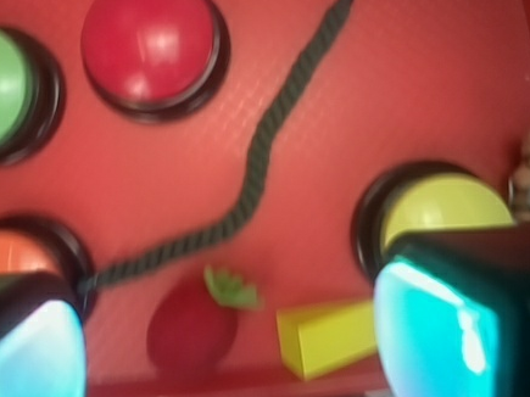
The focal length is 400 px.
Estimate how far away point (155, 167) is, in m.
0.241
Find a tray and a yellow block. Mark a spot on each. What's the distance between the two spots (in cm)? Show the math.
Tray: at (451, 57), depth ≈ 24.0 cm
Yellow block: at (323, 337), depth ≈ 22.3 cm
Offset in the image plane ≈ 18.2 cm
Depth offset = 24.0 − 22.3 = 1.7 cm
Total distance = √(offset in the image plane² + depth offset²) = √(18.2² + 1.7²) = 18.3 cm
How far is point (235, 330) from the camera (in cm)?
21.8
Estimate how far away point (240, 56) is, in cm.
24.2
